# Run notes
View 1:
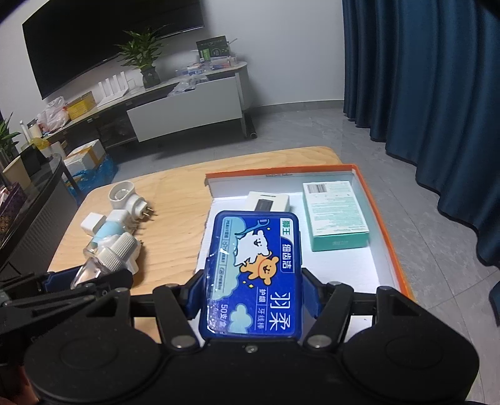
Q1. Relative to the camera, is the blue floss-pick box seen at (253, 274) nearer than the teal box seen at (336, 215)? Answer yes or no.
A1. Yes

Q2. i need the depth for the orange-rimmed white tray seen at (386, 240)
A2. Somewhere near 221 mm.

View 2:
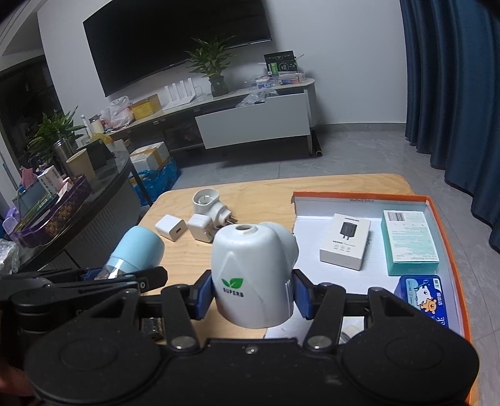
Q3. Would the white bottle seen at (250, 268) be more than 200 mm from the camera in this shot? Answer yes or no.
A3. No

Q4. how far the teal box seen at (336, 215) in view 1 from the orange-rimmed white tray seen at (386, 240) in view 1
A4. My estimate is 70 mm.

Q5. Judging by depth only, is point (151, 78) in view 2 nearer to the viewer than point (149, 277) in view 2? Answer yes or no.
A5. No

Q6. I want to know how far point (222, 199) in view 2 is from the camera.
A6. Roughly 480 mm from the viewpoint.

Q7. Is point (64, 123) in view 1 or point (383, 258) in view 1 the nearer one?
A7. Point (383, 258) in view 1 is the nearer one.

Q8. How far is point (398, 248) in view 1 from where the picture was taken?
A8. About 672 mm.

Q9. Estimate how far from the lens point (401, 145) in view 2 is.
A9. 1260 mm from the camera.

